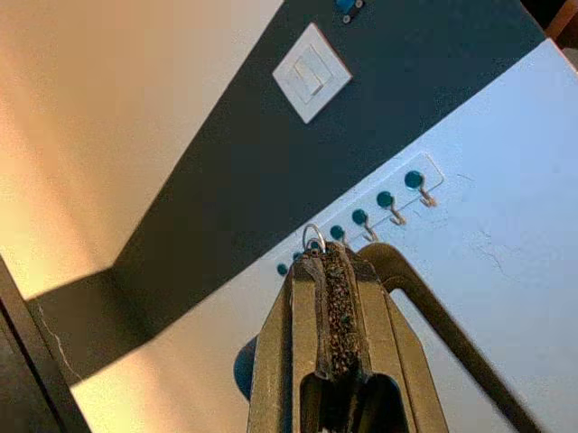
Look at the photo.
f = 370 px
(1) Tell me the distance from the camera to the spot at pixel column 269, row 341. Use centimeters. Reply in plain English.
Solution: 7.5 cm or so.
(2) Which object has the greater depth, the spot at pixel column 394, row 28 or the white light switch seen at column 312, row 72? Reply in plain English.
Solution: It would be the white light switch seen at column 312, row 72.
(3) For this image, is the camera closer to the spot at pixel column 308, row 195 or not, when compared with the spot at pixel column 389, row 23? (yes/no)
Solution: No.
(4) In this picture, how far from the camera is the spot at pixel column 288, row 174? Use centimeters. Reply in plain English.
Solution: Close to 46.2 cm.
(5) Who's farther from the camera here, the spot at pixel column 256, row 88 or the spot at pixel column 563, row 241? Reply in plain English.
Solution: That's the spot at pixel column 256, row 88.
